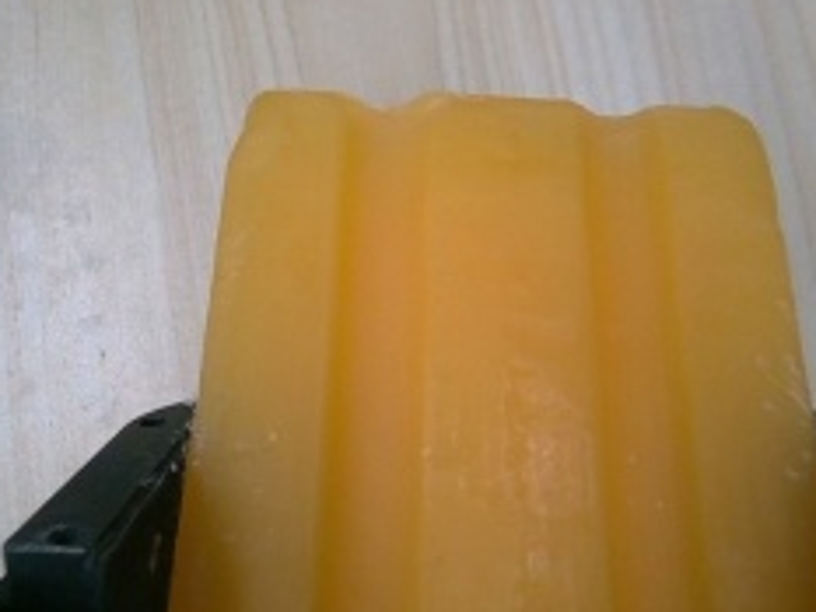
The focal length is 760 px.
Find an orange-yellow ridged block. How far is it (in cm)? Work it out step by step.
Position in the image: (506, 606)
Opposite edges: (194, 451), (814, 451)
Span in pixels = 814 - 194 = 620 px
True span ≈ 6.5 cm
Distance from the camera = focal length × true span / span in pixels = 760 × 6.5 / 620 = 8.0 cm
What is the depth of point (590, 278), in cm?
8.4
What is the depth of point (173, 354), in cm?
18.2
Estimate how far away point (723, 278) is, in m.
0.084
